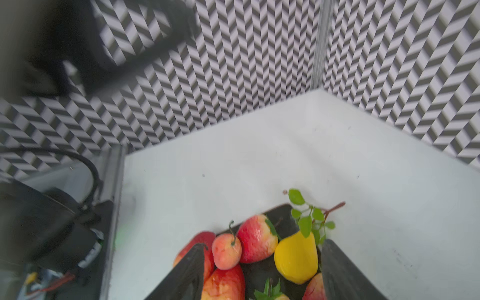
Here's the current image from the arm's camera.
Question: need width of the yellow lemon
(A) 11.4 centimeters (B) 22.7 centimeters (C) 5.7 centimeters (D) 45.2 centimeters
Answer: (C) 5.7 centimeters

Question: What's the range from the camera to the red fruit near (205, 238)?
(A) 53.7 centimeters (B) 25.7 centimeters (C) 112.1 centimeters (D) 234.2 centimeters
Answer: (B) 25.7 centimeters

